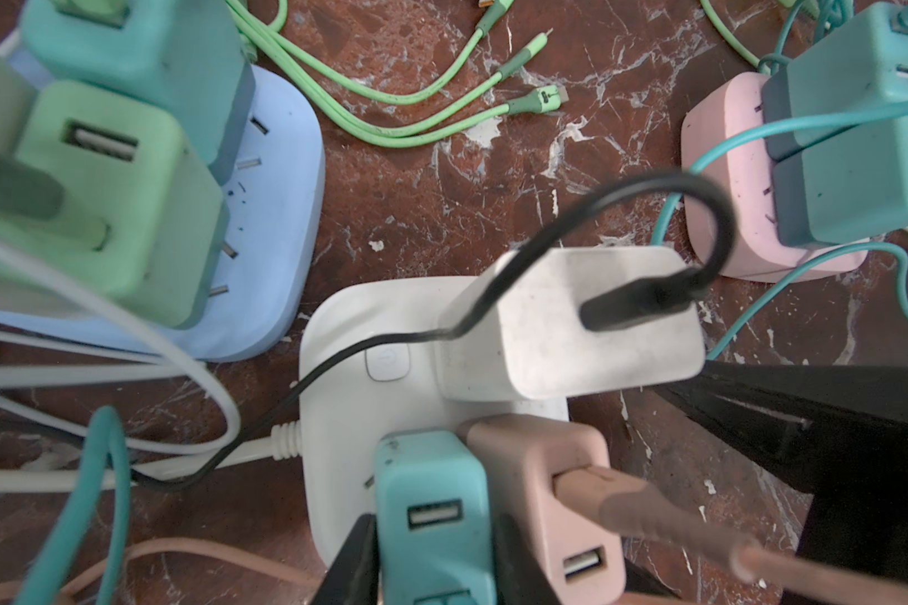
If a person looks straight into the lens, is the white charger on their right side relative to the teal plug near 432,481?
no
If this image were projected onto a thin screen and watched from behind the screen, would the white charger appear to the right or left of the teal plug near 432,481?
left
If someone at the camera is told to take the rightmost of the two, which do they pick, the white socket or the pink plug near 541,490?
the pink plug
Reading the scene right to left like a line of text, which comes first, the white socket or the pink plug near 541,490?
the pink plug
If two balls were rolled at equal speed straight from the camera, one to the teal plug near 432,481 and one to the white socket, which object would be hit first, the teal plug near 432,481 or the white socket?
the teal plug
A rope from the camera is just long enough to reach the white socket. Would it reach the teal plug near 432,481 too?
yes
